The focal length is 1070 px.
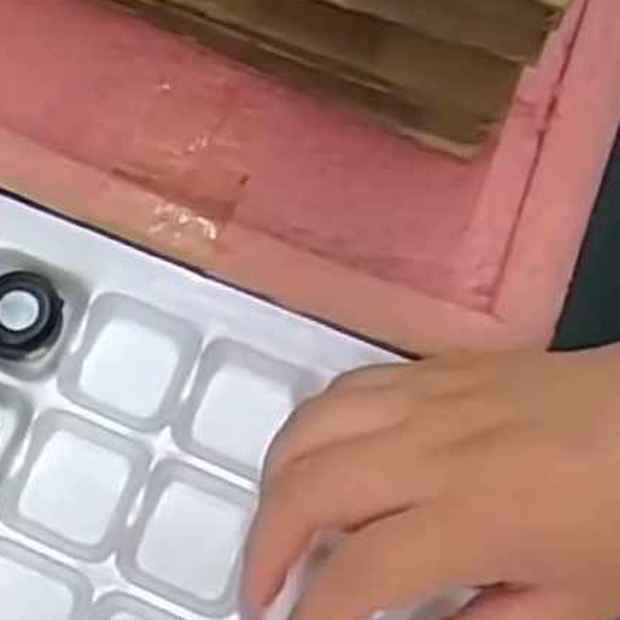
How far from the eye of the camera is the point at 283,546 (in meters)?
0.326

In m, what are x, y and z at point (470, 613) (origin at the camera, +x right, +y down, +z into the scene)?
(0.045, 0.086, 0.327)

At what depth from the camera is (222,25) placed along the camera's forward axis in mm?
387

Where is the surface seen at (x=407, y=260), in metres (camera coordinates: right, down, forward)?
(0.035, -0.018, 0.393)

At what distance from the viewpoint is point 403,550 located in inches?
12.01

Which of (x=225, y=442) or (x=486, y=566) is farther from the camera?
(x=225, y=442)

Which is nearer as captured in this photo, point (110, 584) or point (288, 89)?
point (110, 584)

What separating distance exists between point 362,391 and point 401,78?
115 millimetres

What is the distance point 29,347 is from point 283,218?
102 mm

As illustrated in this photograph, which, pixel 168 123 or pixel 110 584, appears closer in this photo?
pixel 110 584

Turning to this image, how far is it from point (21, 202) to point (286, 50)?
0.365 feet

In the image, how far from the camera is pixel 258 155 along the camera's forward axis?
1.303ft

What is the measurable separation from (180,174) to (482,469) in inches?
6.09

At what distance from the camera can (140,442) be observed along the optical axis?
358 millimetres

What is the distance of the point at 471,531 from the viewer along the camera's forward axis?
30.3cm

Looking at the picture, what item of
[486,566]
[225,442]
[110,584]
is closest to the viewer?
[486,566]

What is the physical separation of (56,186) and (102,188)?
0.055 ft

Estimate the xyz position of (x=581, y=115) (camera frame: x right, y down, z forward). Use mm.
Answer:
(101, -73, 407)

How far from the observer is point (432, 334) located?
370 mm

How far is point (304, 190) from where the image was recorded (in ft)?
1.299

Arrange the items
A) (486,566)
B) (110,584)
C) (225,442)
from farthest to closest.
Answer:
(225,442)
(110,584)
(486,566)

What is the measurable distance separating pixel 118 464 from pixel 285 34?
16.1 cm

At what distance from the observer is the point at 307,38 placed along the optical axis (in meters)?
0.375
